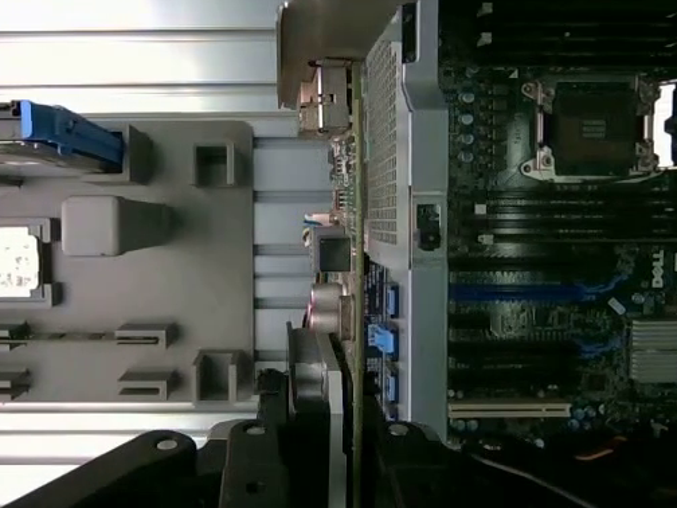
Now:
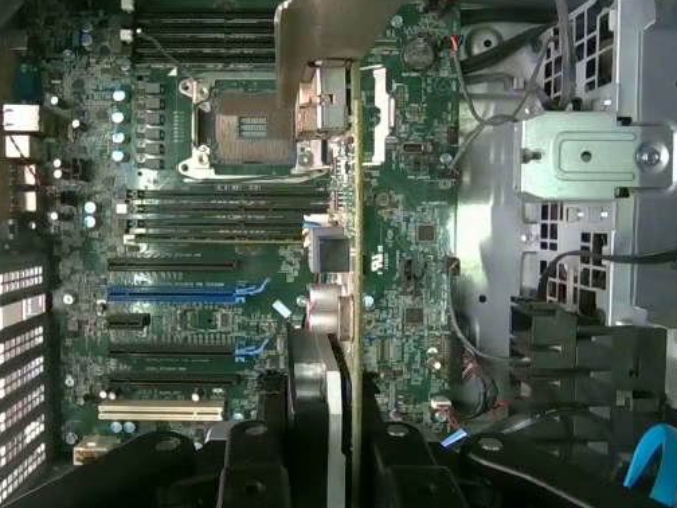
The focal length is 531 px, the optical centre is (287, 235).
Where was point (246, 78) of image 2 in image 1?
[585, 80]
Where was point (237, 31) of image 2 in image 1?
[578, 34]
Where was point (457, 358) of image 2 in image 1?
out of view
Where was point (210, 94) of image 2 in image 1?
[554, 96]
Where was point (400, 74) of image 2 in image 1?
out of view
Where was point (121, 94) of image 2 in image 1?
[471, 96]
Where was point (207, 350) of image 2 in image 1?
[542, 347]
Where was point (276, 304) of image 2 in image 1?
[611, 301]
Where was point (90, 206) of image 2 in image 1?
hidden
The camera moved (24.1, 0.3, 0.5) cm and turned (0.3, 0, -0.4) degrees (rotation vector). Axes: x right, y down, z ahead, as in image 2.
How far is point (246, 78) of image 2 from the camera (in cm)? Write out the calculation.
In image 1: (585, 80)
Lens distortion: small
Corrected for the turn = (585, 80) rotated by (-0.3, 0, 0.4) degrees = (586, 85)
Parallax in x = 586 - 246 = 340 px
Pixels from centre = 586 - 287 = 299 px
Depth = (focal length * move right - pixels from centre * move ahead) / parallax = (531 * 24.1 - 299 * 0.5) / 340 = (12797.1 - 149.5) / 340 = 12647.6 / 340 = 37.2 cm
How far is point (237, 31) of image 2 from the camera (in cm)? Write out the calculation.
In image 1: (578, 34)
Lens distortion: small
Corrected for the turn = (578, 34) rotated by (-0.3, 0, 0.4) degrees = (579, 39)
Parallax in x = 579 - 237 = 342 px
Pixels from centre = 579 - 287 = 292 px
Depth = (focal length * move right - pixels from centre * move ahead) / parallax = (531 * 24.1 - 292 * 0.5) / 342 = (12797.1 - 146) / 342 = 12651.1 / 342 = 37.0 cm
